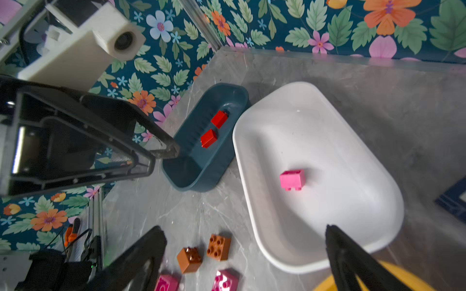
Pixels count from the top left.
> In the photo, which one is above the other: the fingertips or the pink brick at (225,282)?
The fingertips
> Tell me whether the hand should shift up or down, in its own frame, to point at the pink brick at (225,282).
Down
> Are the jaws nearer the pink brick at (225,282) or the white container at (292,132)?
The pink brick
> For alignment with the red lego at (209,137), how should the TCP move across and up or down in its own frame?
Left by 0.082 m, then down by 0.091 m
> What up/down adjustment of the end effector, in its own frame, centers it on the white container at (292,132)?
Down by 0.040 m
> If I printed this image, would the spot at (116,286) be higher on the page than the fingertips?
No
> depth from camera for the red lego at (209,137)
0.420 m
